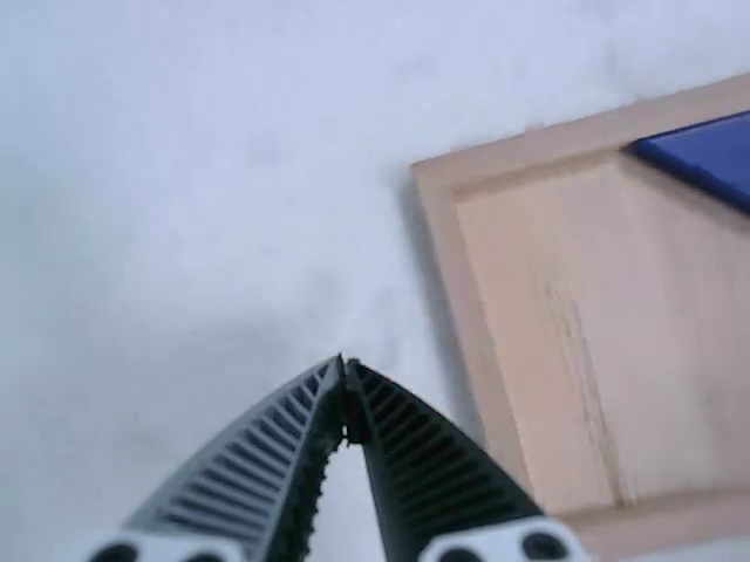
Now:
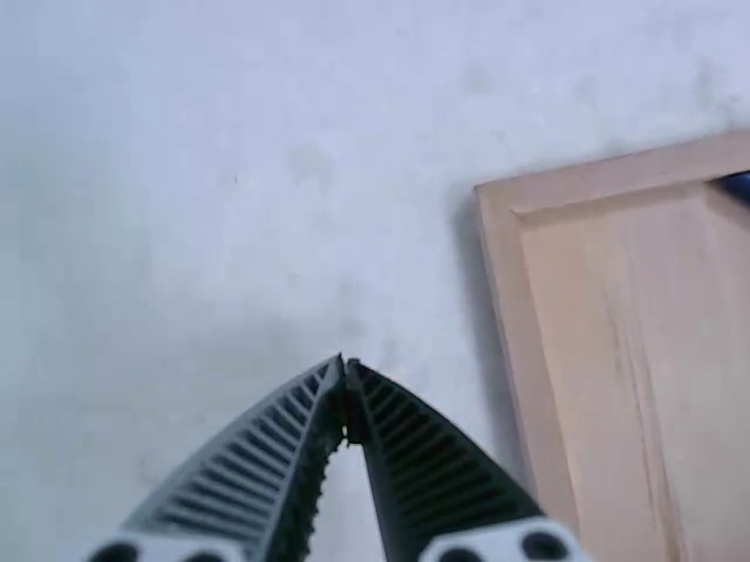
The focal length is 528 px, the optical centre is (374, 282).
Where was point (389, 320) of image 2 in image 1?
[343, 292]
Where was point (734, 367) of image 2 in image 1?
[657, 313]
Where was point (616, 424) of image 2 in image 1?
[555, 373]
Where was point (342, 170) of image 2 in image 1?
[293, 159]
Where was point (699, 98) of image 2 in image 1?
[608, 75]
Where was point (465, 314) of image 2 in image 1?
[412, 282]
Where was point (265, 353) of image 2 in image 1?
[231, 330]
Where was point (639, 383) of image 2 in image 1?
[572, 334]
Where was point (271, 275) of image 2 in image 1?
[233, 259]
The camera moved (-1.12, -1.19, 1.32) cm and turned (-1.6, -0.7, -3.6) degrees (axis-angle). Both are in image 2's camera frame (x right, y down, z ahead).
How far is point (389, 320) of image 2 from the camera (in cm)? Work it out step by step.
Same point in image 1: (343, 292)
Lens distortion: small
With the camera's turn undone = (343, 292) rotated by (1.6, 0.7, 3.6) degrees = (349, 275)
Parallax in y = 275 - 320 = -45 px
Pixels from centre = 275 - 282 = -7 px
Depth = (focal length * move down - pixels from centre * move ahead) / parallax = (528 * (-1.19) - (-7) * 1.32) / (-45) = (-628.32 - (-9.24)) / (-45) = -619.08 / (-45) = 13.8 cm
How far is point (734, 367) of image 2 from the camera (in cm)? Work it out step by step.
Same point in image 1: (657, 313)
Lens distortion: small
With the camera's turn undone = (657, 313) rotated by (1.6, 0.7, 3.6) degrees = (663, 316)
Parallax in x = 663 - 734 = -71 px
Pixels from centre = 663 - 374 = 289 px
Depth = (focal length * move right - pixels from centre * move ahead) / parallax = (528 * (-1.12) - 289 * 1.32) / (-71) = (-591.36 - 381.48) / (-71) = -972.84 / (-71) = 13.7 cm
